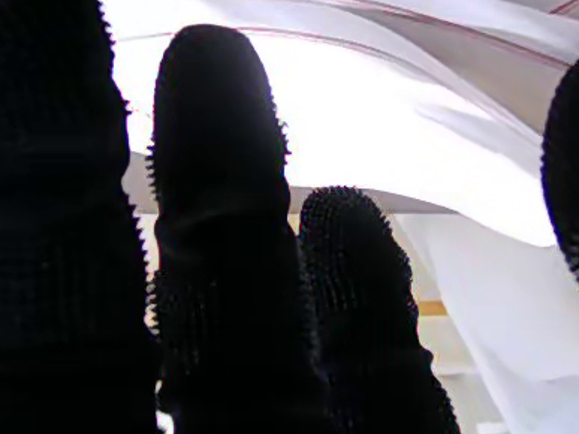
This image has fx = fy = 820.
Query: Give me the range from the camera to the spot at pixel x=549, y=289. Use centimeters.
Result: 64.6 cm
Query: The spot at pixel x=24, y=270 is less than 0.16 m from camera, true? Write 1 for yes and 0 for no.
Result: 1
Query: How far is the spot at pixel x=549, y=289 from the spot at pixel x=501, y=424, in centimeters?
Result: 11.2 cm
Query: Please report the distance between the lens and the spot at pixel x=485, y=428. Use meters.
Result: 0.590 m
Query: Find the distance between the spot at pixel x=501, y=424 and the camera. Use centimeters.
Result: 59.6 cm
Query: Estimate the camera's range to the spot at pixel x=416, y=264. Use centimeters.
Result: 60.5 cm
